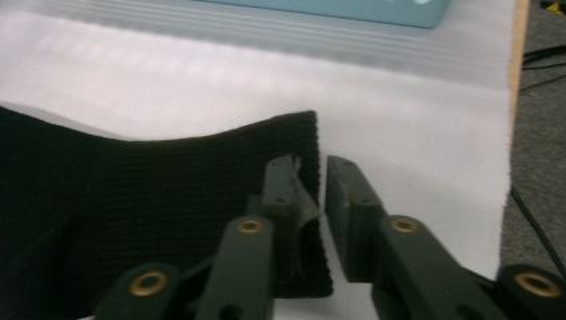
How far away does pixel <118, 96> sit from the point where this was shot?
17.3 cm
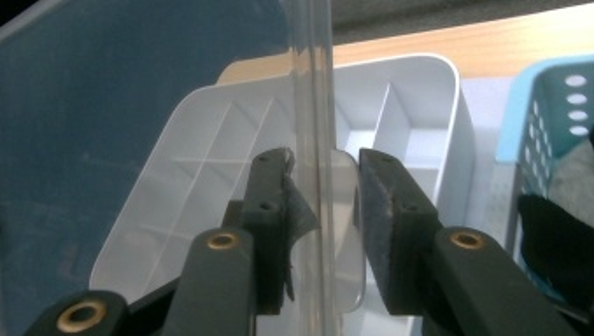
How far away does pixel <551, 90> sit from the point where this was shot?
21.7 cm
